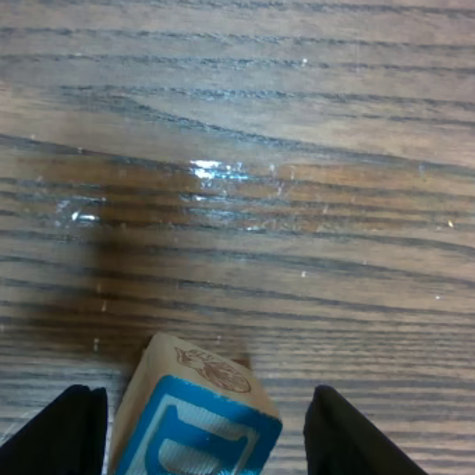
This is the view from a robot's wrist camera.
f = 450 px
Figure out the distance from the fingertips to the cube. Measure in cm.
0.9 cm

